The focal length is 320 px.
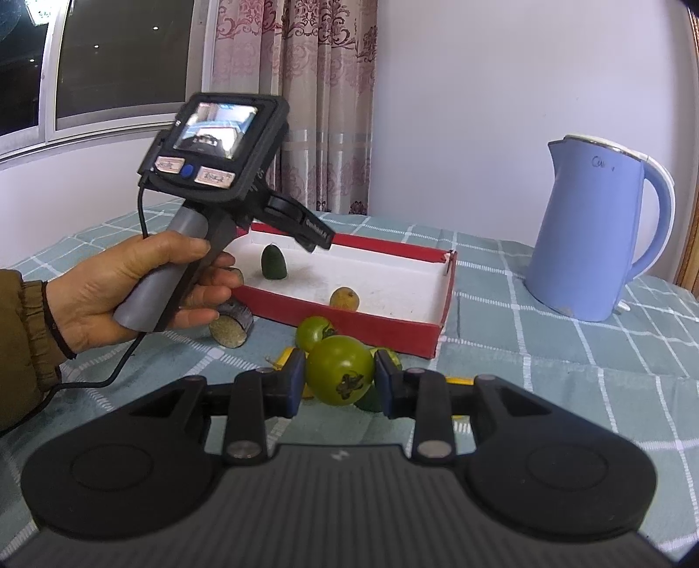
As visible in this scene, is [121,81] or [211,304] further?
[121,81]

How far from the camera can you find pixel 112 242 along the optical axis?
1.647 ft

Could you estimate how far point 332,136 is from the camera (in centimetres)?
113.8

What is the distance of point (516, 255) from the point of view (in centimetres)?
52.8

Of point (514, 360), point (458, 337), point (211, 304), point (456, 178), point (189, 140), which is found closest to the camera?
point (189, 140)

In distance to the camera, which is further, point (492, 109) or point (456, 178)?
point (456, 178)

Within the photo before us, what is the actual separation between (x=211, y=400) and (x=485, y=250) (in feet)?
1.840

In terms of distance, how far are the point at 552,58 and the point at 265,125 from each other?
1187 mm

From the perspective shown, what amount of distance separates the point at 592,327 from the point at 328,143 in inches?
41.76

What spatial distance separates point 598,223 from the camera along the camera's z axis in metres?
0.299

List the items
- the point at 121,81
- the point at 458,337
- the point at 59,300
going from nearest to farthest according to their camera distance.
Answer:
the point at 59,300, the point at 458,337, the point at 121,81

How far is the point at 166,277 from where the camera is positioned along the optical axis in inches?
7.35

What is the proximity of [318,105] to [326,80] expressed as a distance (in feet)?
0.329

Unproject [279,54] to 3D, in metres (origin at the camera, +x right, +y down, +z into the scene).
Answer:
(-0.186, -0.702, 0.846)

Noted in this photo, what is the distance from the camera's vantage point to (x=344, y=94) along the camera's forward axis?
108.9 cm

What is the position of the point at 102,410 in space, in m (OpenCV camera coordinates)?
(-0.179, 0.102, 0.184)

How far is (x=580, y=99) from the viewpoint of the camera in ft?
2.492

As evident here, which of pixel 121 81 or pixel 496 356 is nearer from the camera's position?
pixel 496 356

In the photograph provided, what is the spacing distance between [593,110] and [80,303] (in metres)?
1.325

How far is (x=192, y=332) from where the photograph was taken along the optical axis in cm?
29.1

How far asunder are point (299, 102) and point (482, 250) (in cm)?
73.0

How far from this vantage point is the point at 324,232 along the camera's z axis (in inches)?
11.28

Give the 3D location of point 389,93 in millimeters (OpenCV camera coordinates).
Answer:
(214, -763, 1194)
